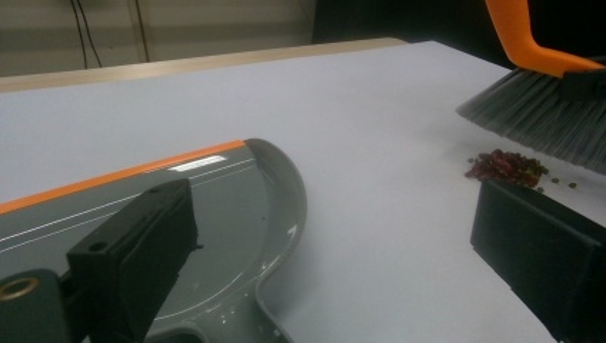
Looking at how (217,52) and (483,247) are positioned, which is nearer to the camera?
(483,247)

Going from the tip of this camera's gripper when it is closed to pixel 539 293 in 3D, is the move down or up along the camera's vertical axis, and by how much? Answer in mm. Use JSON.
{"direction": "down", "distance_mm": 20}

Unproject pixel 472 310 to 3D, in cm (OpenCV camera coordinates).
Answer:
(9.6, 7.9, 17.4)

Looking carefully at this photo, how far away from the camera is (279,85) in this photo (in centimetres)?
38.2

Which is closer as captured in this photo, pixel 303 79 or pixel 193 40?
pixel 303 79

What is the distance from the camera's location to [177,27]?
1.344 meters

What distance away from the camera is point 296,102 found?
0.352 m

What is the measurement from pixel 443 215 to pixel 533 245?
172 millimetres

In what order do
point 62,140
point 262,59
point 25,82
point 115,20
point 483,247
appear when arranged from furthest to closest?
point 115,20
point 262,59
point 25,82
point 62,140
point 483,247

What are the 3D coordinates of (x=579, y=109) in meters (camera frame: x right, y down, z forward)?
(0.225, -0.051, 0.251)

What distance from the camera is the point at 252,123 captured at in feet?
1.004

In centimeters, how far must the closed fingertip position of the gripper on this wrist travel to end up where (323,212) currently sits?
11.1

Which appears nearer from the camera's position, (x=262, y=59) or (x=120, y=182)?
(x=120, y=182)

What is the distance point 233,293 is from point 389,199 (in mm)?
136

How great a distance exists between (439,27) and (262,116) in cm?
98.4

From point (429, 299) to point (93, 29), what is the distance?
140.9cm

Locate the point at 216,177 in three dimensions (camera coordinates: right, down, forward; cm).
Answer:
(-6.5, 0.5, 23.3)

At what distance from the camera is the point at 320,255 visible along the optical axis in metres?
0.193

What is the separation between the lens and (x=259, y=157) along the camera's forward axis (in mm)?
250

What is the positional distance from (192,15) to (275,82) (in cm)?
120.6

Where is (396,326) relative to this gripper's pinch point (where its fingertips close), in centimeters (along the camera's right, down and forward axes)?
(3.9, 7.4, 4.9)

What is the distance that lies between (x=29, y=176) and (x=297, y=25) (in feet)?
5.432

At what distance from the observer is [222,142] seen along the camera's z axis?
0.274 metres

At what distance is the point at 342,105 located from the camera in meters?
0.361

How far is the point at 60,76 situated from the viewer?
1.230 feet

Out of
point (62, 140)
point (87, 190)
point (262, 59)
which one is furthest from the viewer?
point (262, 59)

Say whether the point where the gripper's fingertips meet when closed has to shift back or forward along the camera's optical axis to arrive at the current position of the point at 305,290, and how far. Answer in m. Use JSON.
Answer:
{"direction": "forward", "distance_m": 0.059}
